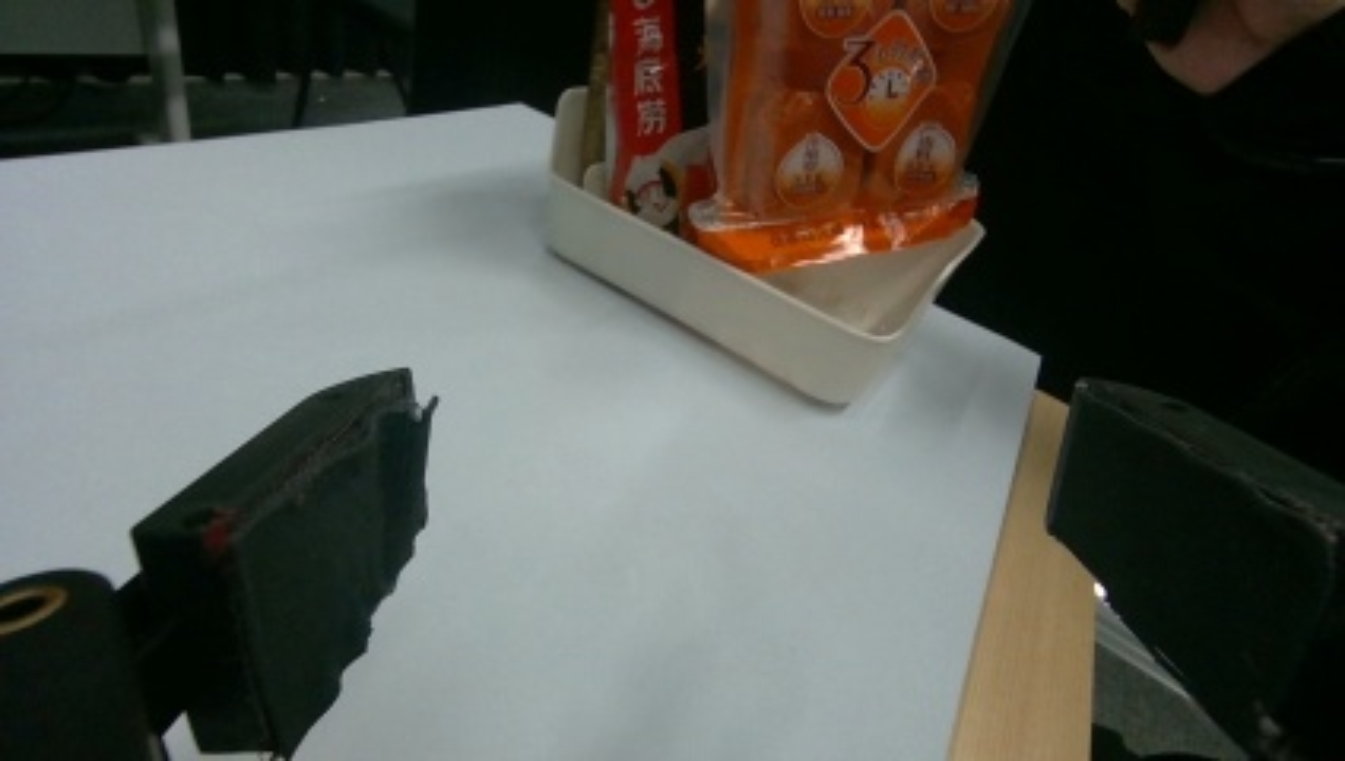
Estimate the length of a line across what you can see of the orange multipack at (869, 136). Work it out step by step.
True span ≈ 13.4 cm
Opposite edges: (712, 136), (972, 136)
Span in the image = 972 - 712 = 260 px
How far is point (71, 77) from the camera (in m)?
1.755
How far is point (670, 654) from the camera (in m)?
0.227
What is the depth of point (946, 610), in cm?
27.8
